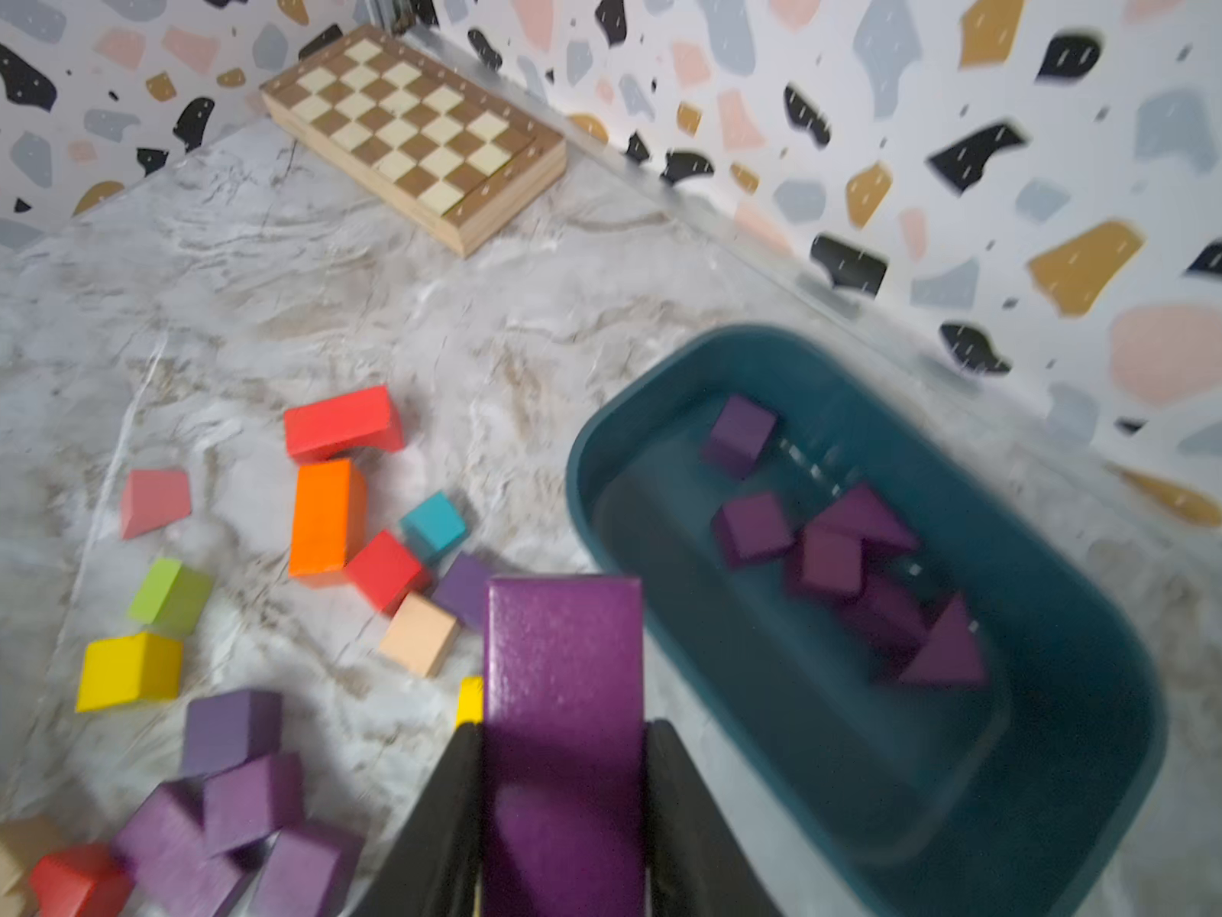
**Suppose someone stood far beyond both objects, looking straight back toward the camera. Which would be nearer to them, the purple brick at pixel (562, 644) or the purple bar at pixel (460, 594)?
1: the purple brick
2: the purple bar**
2

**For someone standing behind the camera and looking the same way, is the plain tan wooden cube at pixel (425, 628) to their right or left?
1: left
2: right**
1

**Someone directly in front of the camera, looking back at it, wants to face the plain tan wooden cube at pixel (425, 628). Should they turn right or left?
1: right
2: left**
1

